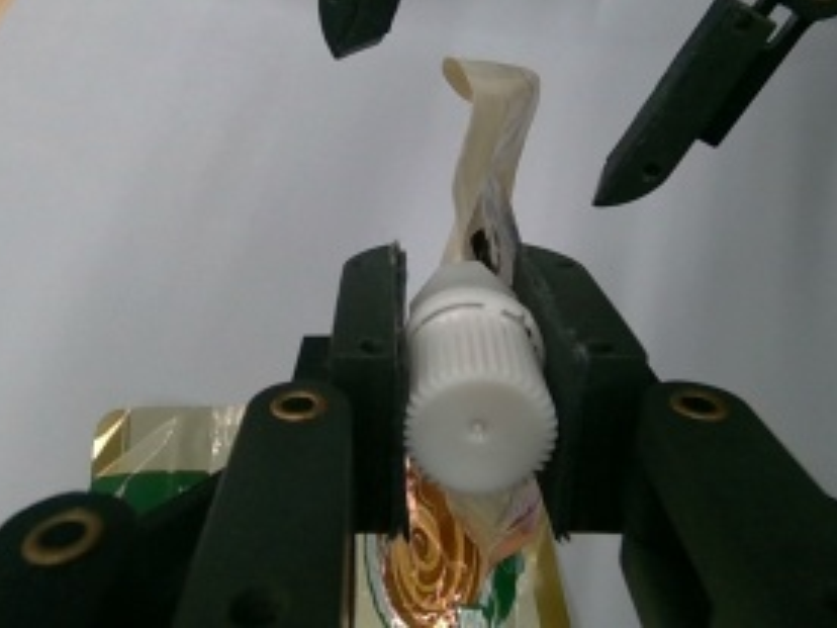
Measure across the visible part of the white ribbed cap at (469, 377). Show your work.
Actual span ≈ 1.6 cm
Endpoints: (413, 377), (541, 377)
Apparent span = 541 − 413 = 128 px
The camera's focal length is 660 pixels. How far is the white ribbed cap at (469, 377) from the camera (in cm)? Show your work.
Distance = focal length × actual span / apparent span = 660 × 1.6 / 128 = 8.2 cm
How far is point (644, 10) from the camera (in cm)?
34.0
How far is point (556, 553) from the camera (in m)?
0.240
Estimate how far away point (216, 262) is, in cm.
31.6
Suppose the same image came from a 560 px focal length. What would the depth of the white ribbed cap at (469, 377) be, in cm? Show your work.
Distance = focal length × actual span / apparent span = 560 × 1.6 / 128 = 7.0 cm
